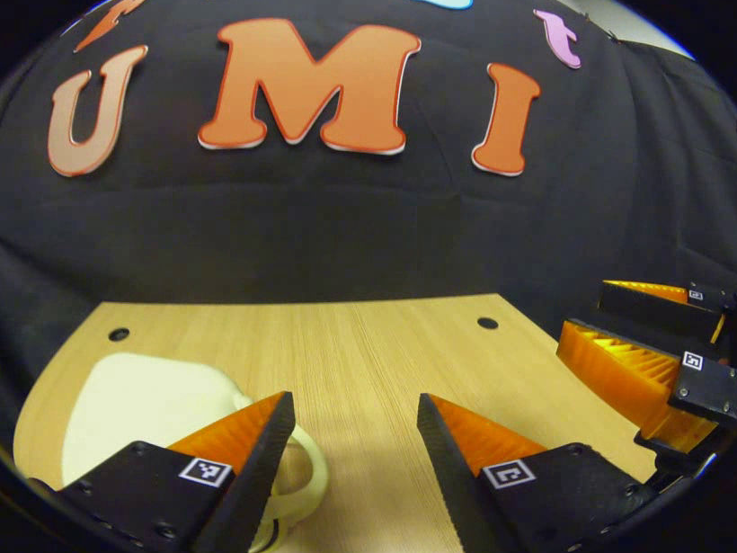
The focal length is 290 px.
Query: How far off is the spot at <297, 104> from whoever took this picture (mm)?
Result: Roughly 388 mm
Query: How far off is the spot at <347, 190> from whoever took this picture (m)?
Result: Roughly 0.507 m
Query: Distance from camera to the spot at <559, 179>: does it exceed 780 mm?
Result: No
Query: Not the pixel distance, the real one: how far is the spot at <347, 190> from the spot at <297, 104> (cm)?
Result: Roughly 20.2 cm
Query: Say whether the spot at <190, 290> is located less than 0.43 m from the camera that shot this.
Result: No
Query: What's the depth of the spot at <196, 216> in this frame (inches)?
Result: Roughly 19.1 in
